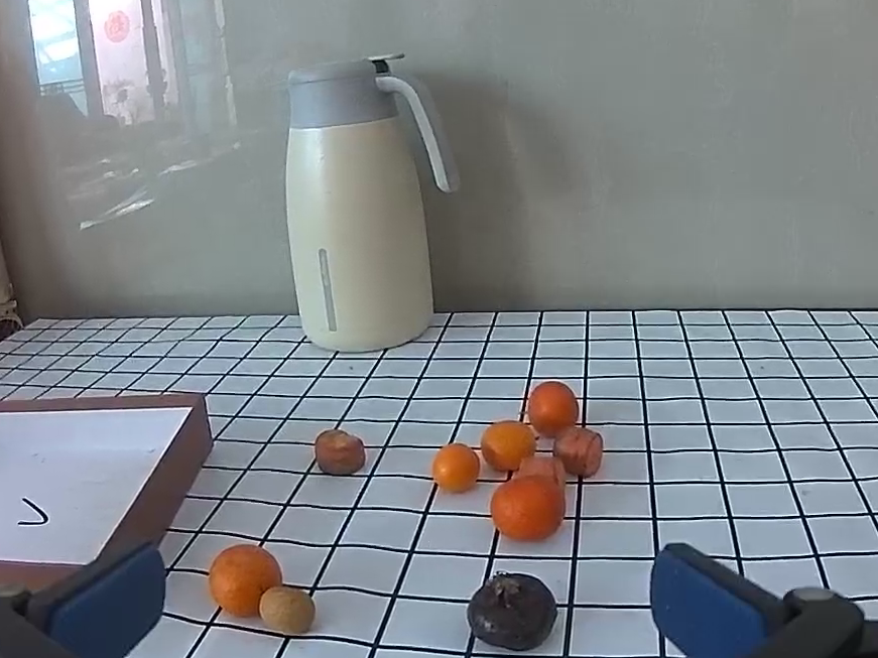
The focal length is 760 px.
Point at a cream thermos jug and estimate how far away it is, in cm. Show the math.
Position in the image: (359, 212)
Endpoints: (371, 59), (371, 349)
Size in the image = 349 - 59 = 290 px
True size ≈ 27.0 cm
Distance from the camera = focal length * true size / size in the image = 760 * 27.0 / 290 = 70.8 cm
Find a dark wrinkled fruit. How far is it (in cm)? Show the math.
Position in the image: (512, 615)
Endpoints: (466, 612), (557, 612)
Size in the image = 557 - 466 = 91 px
True size ≈ 4.5 cm
Distance from the camera = focal length * true size / size in the image = 760 * 4.5 / 91 = 37.6 cm
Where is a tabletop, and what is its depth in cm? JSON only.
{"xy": [833, 413], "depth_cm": 51.8}
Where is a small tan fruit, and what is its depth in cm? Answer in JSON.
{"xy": [288, 610], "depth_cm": 36.8}
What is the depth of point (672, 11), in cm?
65.7
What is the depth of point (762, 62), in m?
0.653
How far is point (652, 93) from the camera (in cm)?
69.4
